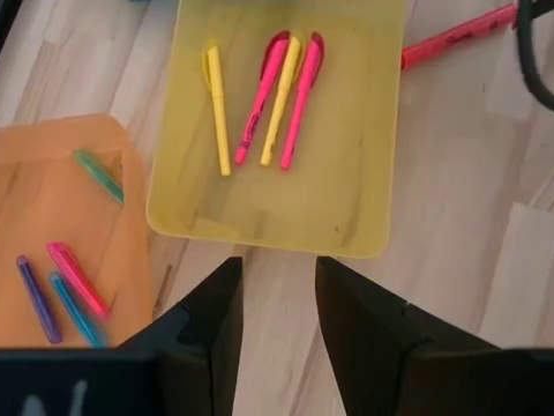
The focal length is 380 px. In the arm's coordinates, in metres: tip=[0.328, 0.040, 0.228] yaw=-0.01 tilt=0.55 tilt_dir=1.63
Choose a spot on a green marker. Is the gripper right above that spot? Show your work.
Green marker: at (84, 156)
Spot straight below the gripper: (271, 284)
Error right in the image ≈ -0.178 m
Error up in the image ≈ 0.121 m
Image right, in the arm's axes = (cos(yaw), sin(yaw)) = (cos(-0.01), sin(-0.01)) = (1.000, -0.010)
Image up, in the arm's axes = (-sin(yaw), cos(yaw)) = (0.010, 1.000)
Move = error right × image right + error up × image up = -0.178 × (1.000, -0.010) + 0.121 × (0.010, 1.000) = (-0.177, 0.123) m
Target = tip + move = (0.328, 0.040) + (-0.177, 0.123) = (0.151, 0.163) m
Distance to move = √((-0.177)² + 0.123²) = 0.216 m
Lined up (within 0.02 m)? 0.216 ≥ 0.02, so no
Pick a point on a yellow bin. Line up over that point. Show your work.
Yellow bin: at (312, 208)
Spot straight below the gripper: (271, 284)
Error right in the image ≈ 0.039 m
Error up in the image ≈ 0.068 m
Image right, in the arm's axes = (cos(yaw), sin(yaw)) = (cos(-0.01), sin(-0.01)) = (1.000, -0.010)
Image up, in the arm's axes = (-sin(yaw), cos(yaw)) = (0.010, 1.000)
Move = error right × image right + error up × image up = 0.039 × (1.000, -0.010) + 0.068 × (0.010, 1.000) = (0.040, 0.068) m
Target = tip + move = (0.328, 0.040) + (0.040, 0.068) = (0.368, 0.108) m
Distance to move = √(0.040² + 0.068²) = 0.079 m
Lined up already (within 0.02 m)? 0.079 ≥ 0.02, so no
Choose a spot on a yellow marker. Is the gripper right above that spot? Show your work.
Yellow marker: at (212, 65)
Spot straight below the gripper: (271, 284)
Error right in the image ≈ -0.053 m
Error up in the image ≈ 0.207 m
Image right, in the arm's axes = (cos(yaw), sin(yaw)) = (cos(-0.01), sin(-0.01)) = (1.000, -0.010)
Image up, in the arm's axes = (-sin(yaw), cos(yaw)) = (0.010, 1.000)
Move = error right × image right + error up × image up = -0.053 × (1.000, -0.010) + 0.207 × (0.010, 1.000) = (-0.051, 0.208) m
Target = tip + move = (0.328, 0.040) + (-0.051, 0.208) = (0.277, 0.248) m
Distance to move = √((-0.051)² + 0.208²) = 0.214 m
Lined up (within 0.02 m)? 0.214 ≥ 0.02, so no
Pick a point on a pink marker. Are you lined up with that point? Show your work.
Pink marker: at (315, 52)
Spot straight below the gripper: (271, 284)
Error right in the image ≈ 0.046 m
Error up in the image ≈ 0.216 m
Image right, in the arm's axes = (cos(yaw), sin(yaw)) = (cos(-0.01), sin(-0.01)) = (1.000, -0.010)
Image up, in the arm's axes = (-sin(yaw), cos(yaw)) = (0.010, 1.000)
Move = error right × image right + error up × image up = 0.046 × (1.000, -0.010) + 0.216 × (0.010, 1.000) = (0.048, 0.216) m
Target = tip + move = (0.328, 0.040) + (0.048, 0.216) = (0.376, 0.256) m
Distance to move = √(0.048² + 0.216²) = 0.221 m
Lined up (within 0.02 m)? 0.221 ≥ 0.02, so no
